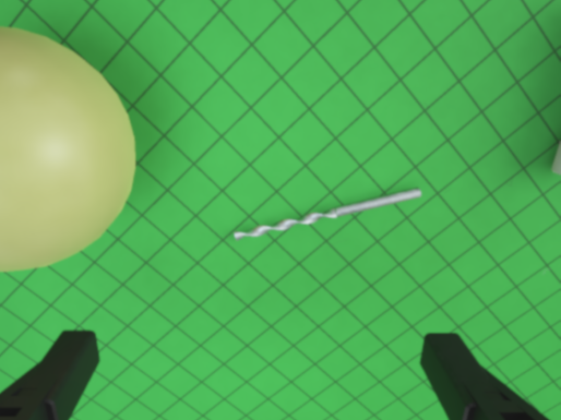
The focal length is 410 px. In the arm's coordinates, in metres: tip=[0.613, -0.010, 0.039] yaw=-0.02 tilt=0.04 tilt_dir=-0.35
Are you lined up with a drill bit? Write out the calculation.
Drill bit: at (335, 212)
Where the gripper would land: (256, 280)
Error right in the image ≈ 0.026 m
Error up in the image ≈ 0.028 m
Image right, in the arm's axes = (cos(yaw), sin(yaw)) = (cos(-0.02), sin(-0.02)) = (1.000, -0.020)
Image up, in the arm's axes = (-sin(yaw), cos(yaw)) = (0.020, 1.000)
Move = error right × image right + error up × image up = 0.026 × (1.000, -0.020) + 0.028 × (0.020, 1.000) = (0.027, 0.027) m
Goal = tip + move = (0.613, -0.010) + (0.027, 0.027) = (0.640, 0.017) m
Length of the move = √(0.027² + 0.027²) = 0.038 m
Lined up (within 0.02 m)? 0.038 ≥ 0.02, so no
